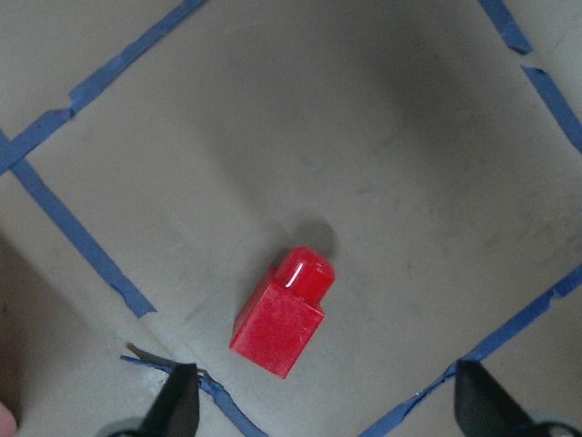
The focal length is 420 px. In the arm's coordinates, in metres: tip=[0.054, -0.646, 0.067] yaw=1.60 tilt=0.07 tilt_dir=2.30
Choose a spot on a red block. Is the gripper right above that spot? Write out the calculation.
Red block: pixel (283, 318)
Spot straight below the gripper: (314, 336)
Error right in the picture ≈ -0.014 m
Error up in the picture ≈ 0.009 m
Picture right, in the arm's axes = (cos(yaw), sin(yaw)) = (cos(1.60), sin(1.60)) = (-0.029, 1.000)
Picture up, in the arm's axes = (-sin(yaw), cos(yaw)) = (-1.000, -0.029)
Move = error right × picture right + error up × picture up = -0.014 × (-0.029, 1.000) + 0.009 × (-1.000, -0.029) = (-0.009, -0.014) m
Goal = tip + move = (0.054, -0.646) + (-0.009, -0.014) = (0.045, -0.660) m
Length of the move = √((-0.009)² + (-0.014)²) = 0.017 m
Lined up (within 0.02 m)? 0.017 < 0.02, so yes
